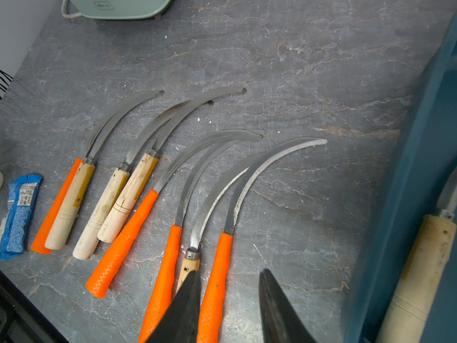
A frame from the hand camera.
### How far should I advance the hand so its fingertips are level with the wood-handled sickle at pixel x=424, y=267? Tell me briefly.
Approx. 5.0 centimeters.

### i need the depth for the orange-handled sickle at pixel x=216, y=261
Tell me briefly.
I'd estimate 22.8 centimeters.

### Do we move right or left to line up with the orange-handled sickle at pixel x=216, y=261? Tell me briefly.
Left, judging by the image.

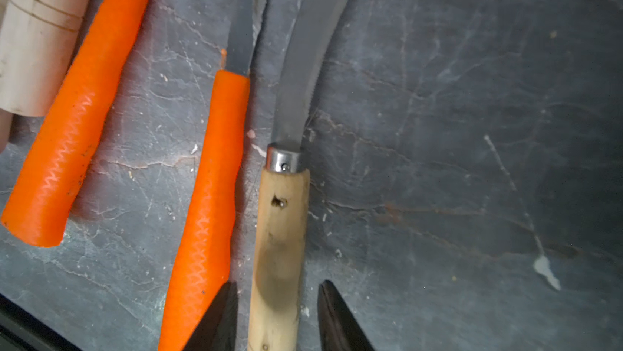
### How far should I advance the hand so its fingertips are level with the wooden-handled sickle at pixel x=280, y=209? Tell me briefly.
Approx. 1.6 centimeters.

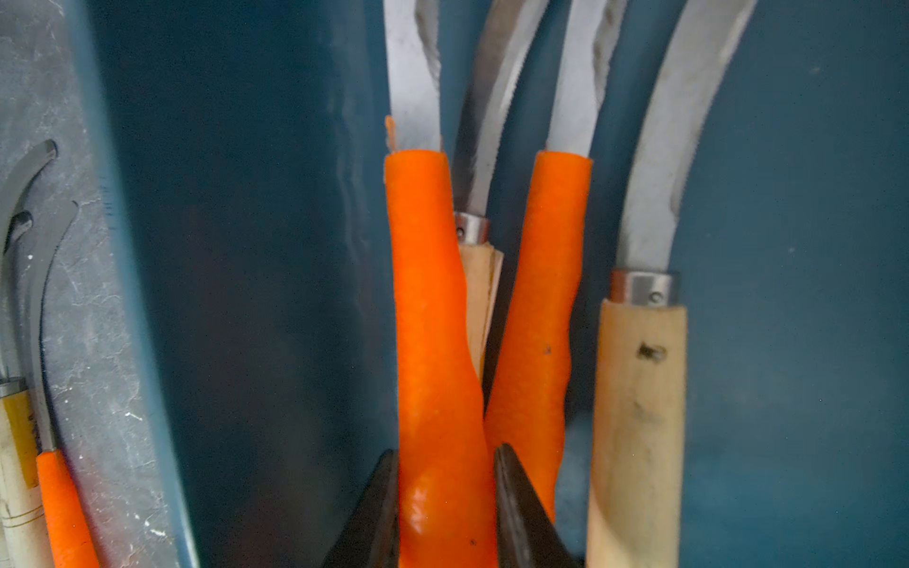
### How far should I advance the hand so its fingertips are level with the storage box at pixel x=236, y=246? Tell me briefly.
Approx. 1.4 centimeters.

